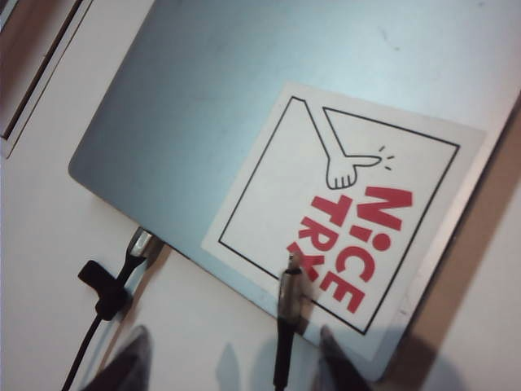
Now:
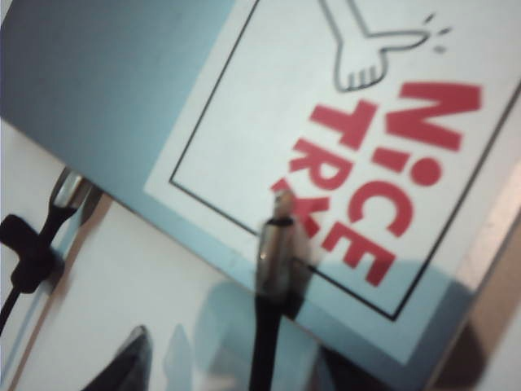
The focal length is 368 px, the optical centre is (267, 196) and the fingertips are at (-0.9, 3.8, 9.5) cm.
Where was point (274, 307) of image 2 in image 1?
[289, 327]
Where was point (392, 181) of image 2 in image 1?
[362, 246]
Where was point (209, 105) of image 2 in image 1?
[245, 192]
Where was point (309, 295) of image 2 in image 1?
[312, 319]
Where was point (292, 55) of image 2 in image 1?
[299, 164]
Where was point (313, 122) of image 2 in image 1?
[313, 207]
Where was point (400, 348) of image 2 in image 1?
[367, 352]
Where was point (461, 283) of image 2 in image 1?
[403, 311]
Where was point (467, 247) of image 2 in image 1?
[406, 289]
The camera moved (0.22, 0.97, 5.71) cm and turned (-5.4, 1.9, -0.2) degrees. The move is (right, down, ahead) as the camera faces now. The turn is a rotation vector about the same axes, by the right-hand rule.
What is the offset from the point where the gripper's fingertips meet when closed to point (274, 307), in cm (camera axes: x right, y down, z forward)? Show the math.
Match in image 1: (289, 327)
Lens distortion: small
With the camera's turn undone = (289, 327) rotated by (5.4, -1.9, 0.2) degrees = (276, 289)
Shift in y = 289 - 307 = -18 px
Pixels from centre = 289 - 196 = 93 px
Depth = (focal length * move down - pixels from centre * move ahead) / shift = (368 * 0.97 - 93 * 5.71) / (-18) = (356.96 - 531.03) / (-18) = -174.07 / (-18) = 9.7 cm
Right of the camera = (x - centre x) * depth / focal length = (274 - 267) * 9.7 / 368 = 0.2 cm
Down from the camera = (y - centre y) * depth / focal length = (307 - 196) * 9.7 / 368 = 2.9 cm
Offset = (right, down, depth) - fingertips = (0.2, 2.9, 9.7) - (-0.9, 3.8, 9.5) = (1.1, -0.9, 0.2) cm
Is that point where the fingertips would close? maybe
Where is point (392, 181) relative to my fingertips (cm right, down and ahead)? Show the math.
Match in image 1: (362, 246)
Lens distortion: small
With the camera's turn undone = (362, 246) rotated by (5.4, -1.9, 0.2) degrees = (348, 211)
Shift in x = 348 - 392 = -44 px
Pixels from centre = 348 - 267 = 81 px
Depth = (focal length * move right - pixels from centre * move ahead) / shift = (368 * 0.22 - 81 * 5.71) / (-44) = (80.96 - 462.51) / (-44) = -381.55 / (-44) = 8.7 cm
Right of the camera = (x - centre x) * depth / focal length = (392 - 267) * 8.7 / 368 = 3.0 cm
Down from the camera = (y - centre y) * depth / focal length = (181 - 196) * 8.7 / 368 = -0.4 cm
Offset = (right, down, depth) - fingertips = (3.0, -0.4, 8.7) - (-0.9, 3.8, 9.5) = (3.9, -4.2, -0.8) cm
Is that point where the fingertips would close? no
